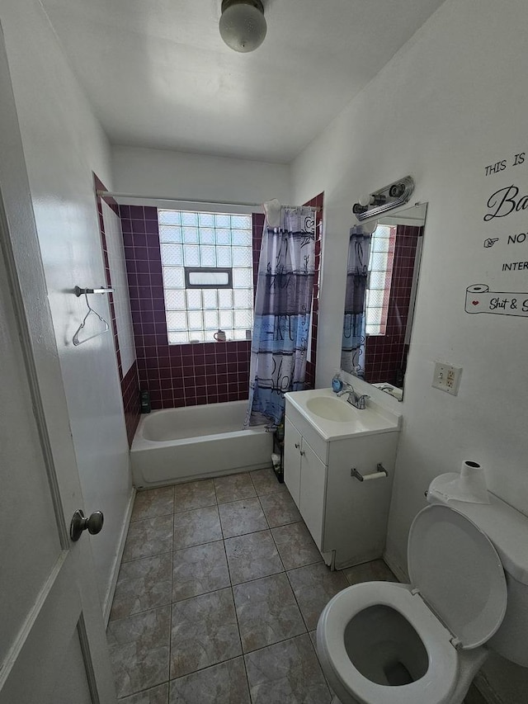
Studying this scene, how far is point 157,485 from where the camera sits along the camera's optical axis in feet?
7.59

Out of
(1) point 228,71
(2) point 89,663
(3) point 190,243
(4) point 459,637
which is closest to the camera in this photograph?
(2) point 89,663

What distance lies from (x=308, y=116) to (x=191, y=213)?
51.1 inches

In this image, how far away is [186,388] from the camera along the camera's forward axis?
295cm

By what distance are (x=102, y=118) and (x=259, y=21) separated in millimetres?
1360

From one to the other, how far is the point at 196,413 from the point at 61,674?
2.38 meters

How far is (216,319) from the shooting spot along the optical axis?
2.98 meters

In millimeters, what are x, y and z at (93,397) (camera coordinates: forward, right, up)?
(1470, -874, -233)

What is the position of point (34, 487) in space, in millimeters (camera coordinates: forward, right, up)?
(560, -449, -264)

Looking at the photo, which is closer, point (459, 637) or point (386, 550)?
point (459, 637)

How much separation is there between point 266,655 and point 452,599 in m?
0.84

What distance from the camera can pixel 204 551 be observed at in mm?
1741

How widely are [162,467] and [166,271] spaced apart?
5.74ft

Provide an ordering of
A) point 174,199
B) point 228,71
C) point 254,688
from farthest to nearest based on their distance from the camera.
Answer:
point 174,199 > point 228,71 > point 254,688

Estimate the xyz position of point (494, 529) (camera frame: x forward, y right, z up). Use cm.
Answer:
(91, 74, -57)

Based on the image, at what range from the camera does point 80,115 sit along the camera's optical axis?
5.17ft

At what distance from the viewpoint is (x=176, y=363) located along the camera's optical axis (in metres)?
2.88

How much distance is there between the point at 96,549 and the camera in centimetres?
133

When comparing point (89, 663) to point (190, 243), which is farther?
point (190, 243)

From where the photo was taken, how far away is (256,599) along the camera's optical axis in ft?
4.84

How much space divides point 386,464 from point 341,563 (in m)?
0.64

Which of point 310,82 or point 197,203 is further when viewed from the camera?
point 197,203

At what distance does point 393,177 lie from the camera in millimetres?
1463
